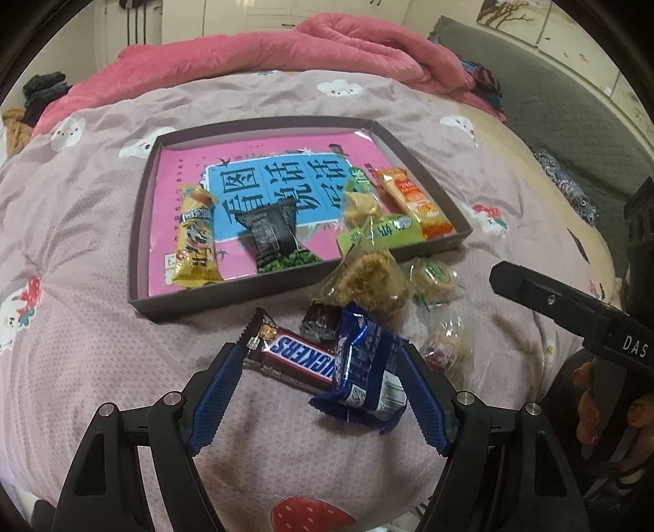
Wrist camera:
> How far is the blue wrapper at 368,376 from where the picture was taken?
0.133 m
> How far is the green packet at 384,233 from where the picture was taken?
0.207 m
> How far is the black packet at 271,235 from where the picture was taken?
0.175 m
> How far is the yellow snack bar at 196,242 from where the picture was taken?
0.161 m
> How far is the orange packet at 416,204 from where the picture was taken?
0.228 m
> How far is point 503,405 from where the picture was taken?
0.161 m
